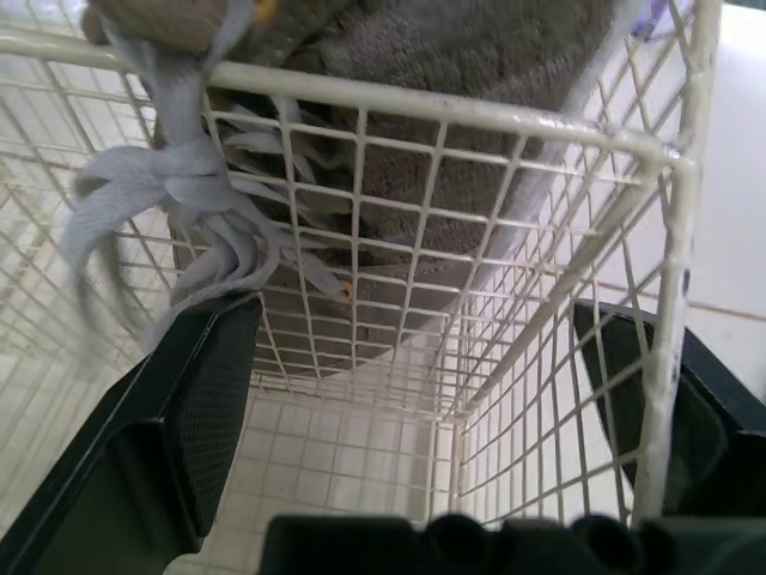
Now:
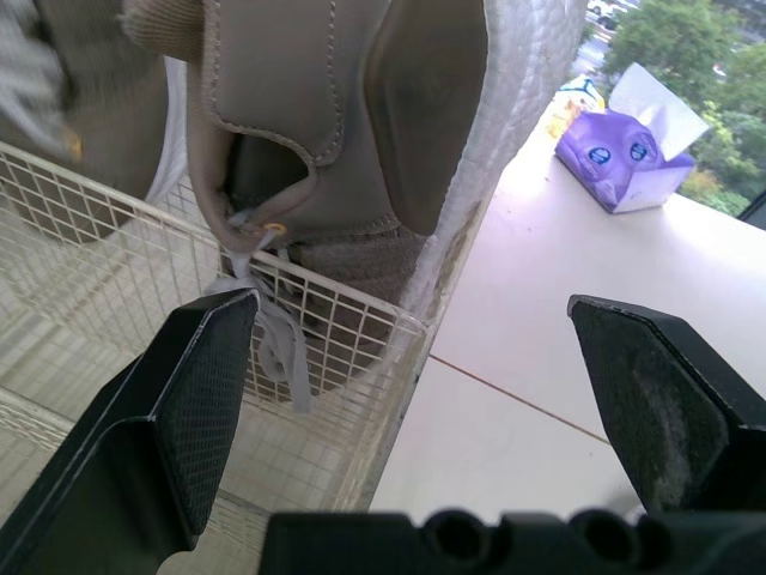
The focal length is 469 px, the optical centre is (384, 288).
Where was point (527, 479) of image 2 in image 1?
hidden
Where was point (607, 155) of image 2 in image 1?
out of view
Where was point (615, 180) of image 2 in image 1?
out of view
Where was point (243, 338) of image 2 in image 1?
on the gripper
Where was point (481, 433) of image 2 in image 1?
hidden
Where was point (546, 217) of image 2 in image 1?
hidden
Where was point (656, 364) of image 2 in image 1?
on the gripper
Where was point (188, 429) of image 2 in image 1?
on the gripper
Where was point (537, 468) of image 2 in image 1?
hidden
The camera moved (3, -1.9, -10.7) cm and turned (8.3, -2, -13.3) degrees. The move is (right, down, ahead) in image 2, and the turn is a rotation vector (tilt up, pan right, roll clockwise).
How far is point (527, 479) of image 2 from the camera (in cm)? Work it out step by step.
In image 1: hidden, so can't triangulate
Estimated depth ≈ 29.8 cm
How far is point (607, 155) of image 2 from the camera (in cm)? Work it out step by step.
In image 1: out of view, so can't triangulate
Estimated depth ≈ 49.1 cm
